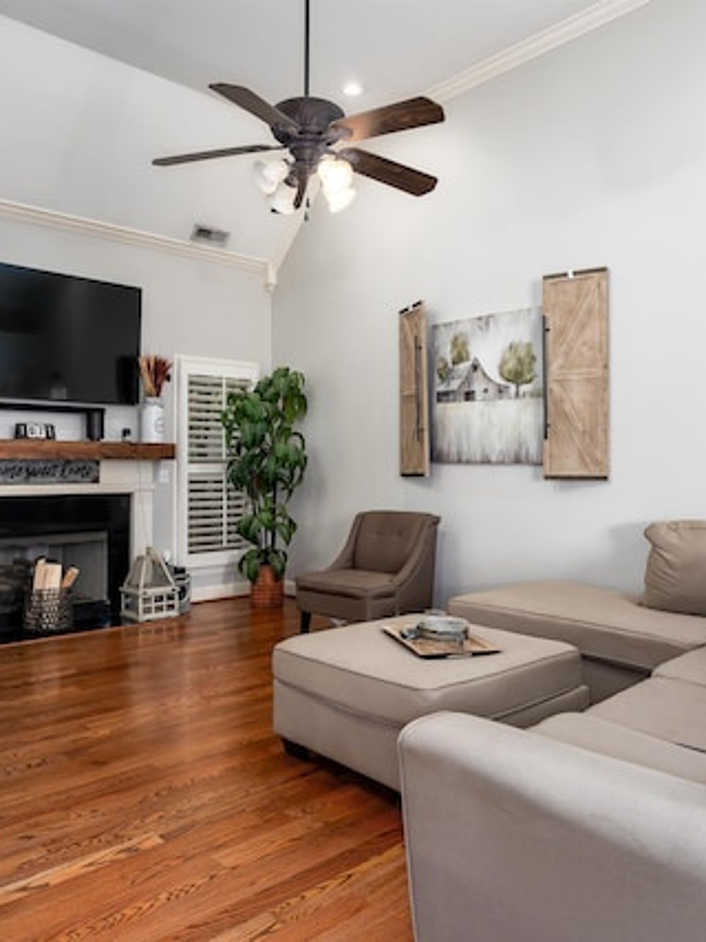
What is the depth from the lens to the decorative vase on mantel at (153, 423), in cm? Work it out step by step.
Opposite edges: (151, 397), (151, 443)
Real span parallel to the image plane ≈ 36.5 cm
Apparent span = 443 − 397 = 46 px
Focal length ≈ 710 px
Distance from the camera = focal length × real span ÷ apparent span = 710 × 36.5 ÷ 46 = 563.4 cm
